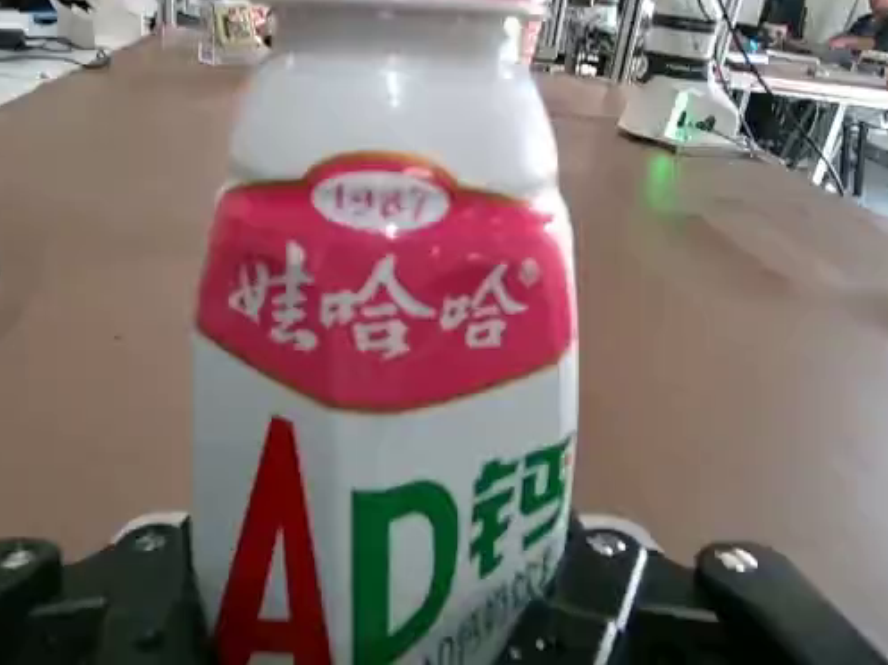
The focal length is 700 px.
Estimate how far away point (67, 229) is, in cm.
56.1
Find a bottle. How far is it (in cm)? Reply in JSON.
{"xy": [386, 333], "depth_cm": 7.9}
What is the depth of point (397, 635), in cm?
8.9
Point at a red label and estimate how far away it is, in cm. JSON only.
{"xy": [379, 285], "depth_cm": 7.8}
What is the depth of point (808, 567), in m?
0.327
